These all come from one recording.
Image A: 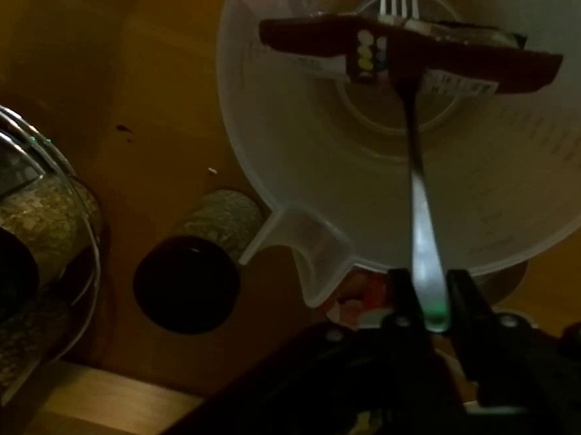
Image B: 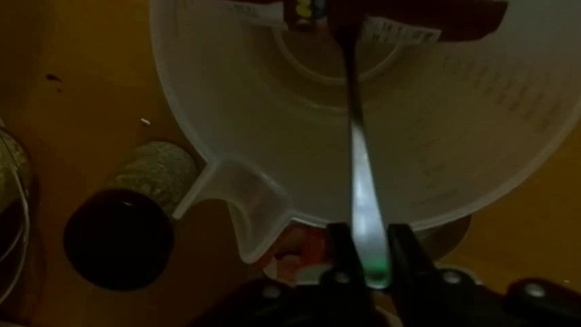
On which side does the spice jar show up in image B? Left
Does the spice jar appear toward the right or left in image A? Left
